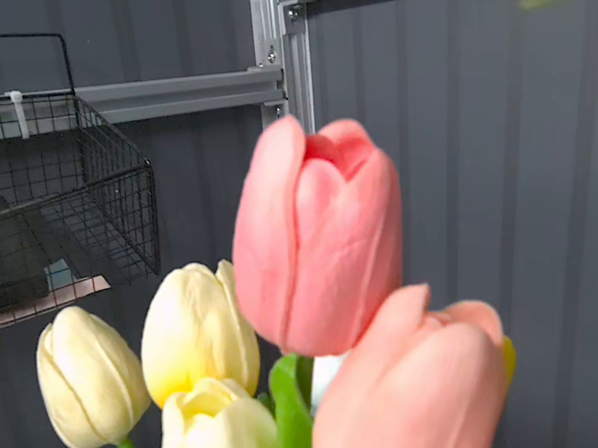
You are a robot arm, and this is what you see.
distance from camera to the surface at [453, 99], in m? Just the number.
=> 0.443
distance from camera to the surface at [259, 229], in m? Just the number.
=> 0.088
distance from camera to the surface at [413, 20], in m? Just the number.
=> 0.461
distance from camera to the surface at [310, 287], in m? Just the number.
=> 0.087
